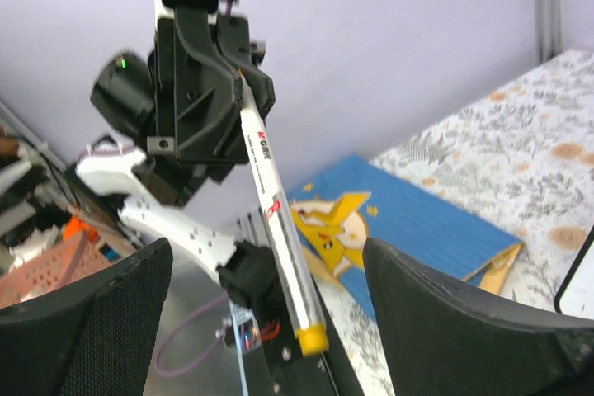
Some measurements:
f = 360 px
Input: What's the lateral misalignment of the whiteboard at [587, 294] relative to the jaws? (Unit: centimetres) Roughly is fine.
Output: 33 right
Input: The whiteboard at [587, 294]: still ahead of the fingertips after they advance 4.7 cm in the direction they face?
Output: Yes
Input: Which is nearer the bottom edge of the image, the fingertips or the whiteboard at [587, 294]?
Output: The whiteboard at [587, 294]
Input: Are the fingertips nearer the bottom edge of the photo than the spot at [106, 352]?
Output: No
